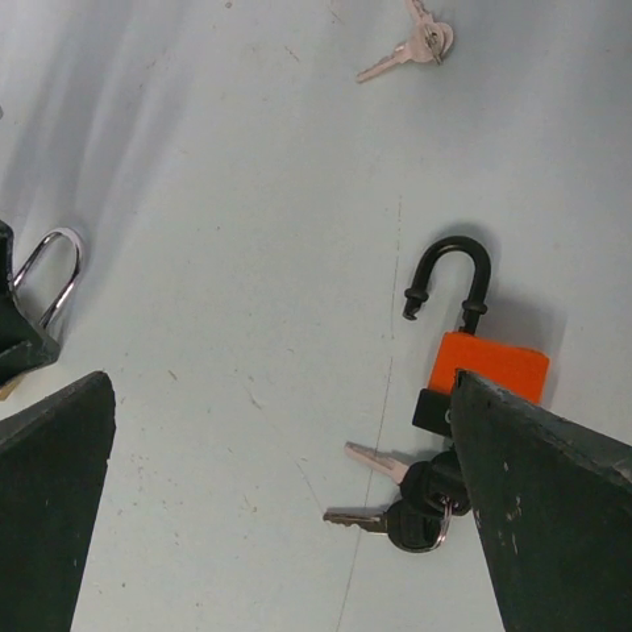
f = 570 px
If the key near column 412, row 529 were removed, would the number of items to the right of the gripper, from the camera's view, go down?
Yes
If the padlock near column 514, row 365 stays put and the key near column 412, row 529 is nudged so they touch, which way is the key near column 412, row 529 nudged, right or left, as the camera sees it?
Right
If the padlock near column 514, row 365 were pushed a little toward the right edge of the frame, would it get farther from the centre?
Yes
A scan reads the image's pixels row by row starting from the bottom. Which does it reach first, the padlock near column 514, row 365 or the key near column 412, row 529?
The key
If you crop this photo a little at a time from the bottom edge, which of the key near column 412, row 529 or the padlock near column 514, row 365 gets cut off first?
The key
